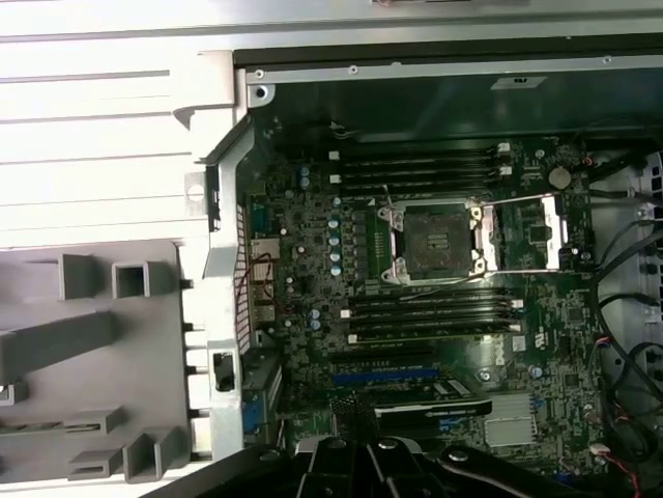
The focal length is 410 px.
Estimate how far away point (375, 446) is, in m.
0.11
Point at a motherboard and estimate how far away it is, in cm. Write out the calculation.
Location: (418, 284)
Endpoints: (415, 146), (429, 450)
Size in pixels = √((429 − 415)² + (450 − 146)²) = 304 px
Physical size ≈ 26.8 cm
Depth = focal length × physical size ÷ size in pixels = 410 × 26.8 ÷ 304 = 36.1 cm
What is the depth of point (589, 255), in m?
0.37
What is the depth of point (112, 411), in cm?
35.9
